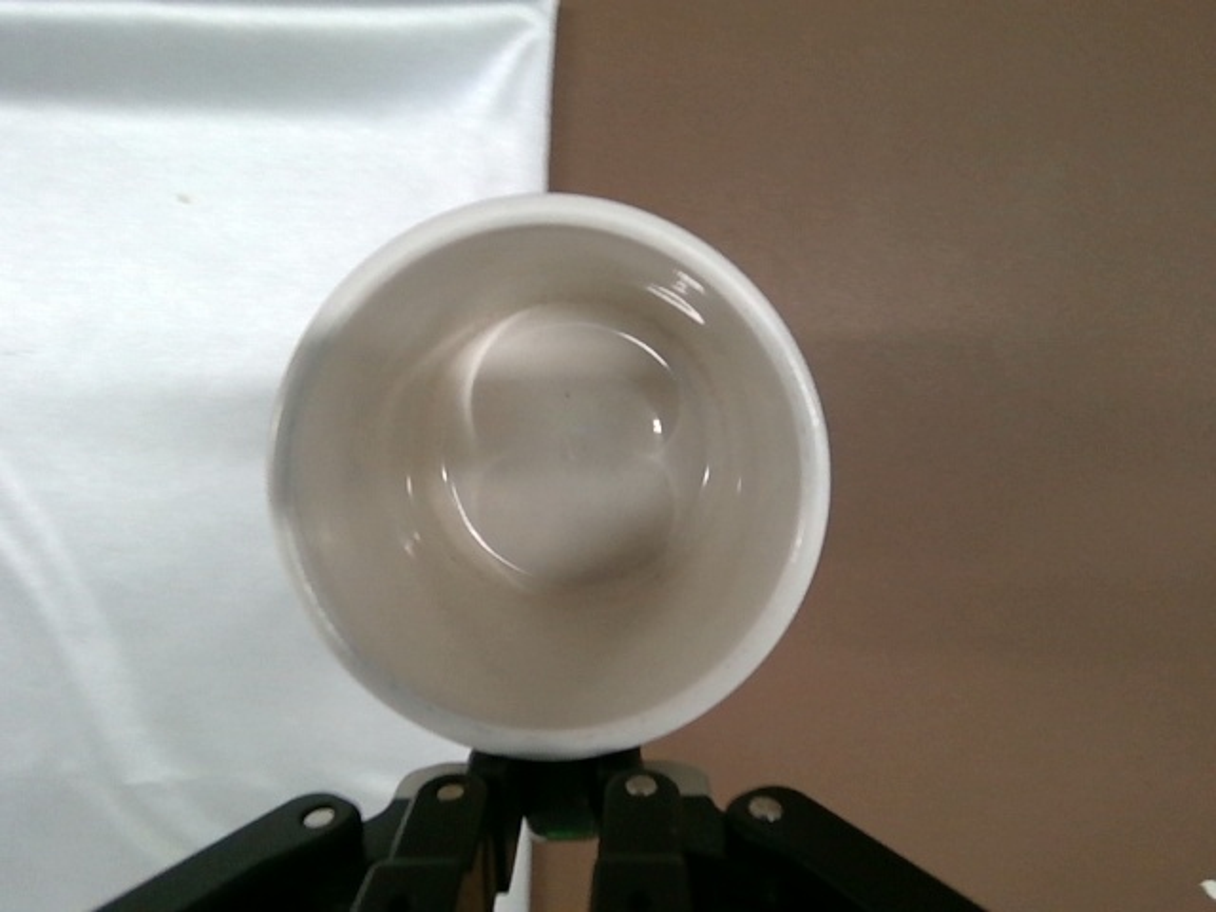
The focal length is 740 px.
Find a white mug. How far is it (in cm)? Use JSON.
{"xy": [551, 455], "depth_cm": 20.0}
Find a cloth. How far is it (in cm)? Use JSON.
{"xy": [209, 160], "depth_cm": 28.7}
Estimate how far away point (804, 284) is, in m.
0.287
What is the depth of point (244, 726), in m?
0.319
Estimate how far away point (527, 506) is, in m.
0.201
